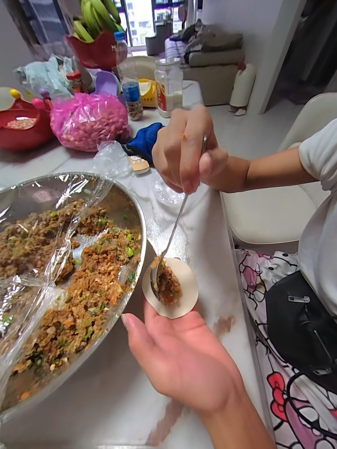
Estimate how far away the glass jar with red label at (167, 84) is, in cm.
58.6
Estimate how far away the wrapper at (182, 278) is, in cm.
20.0
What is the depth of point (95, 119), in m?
0.429
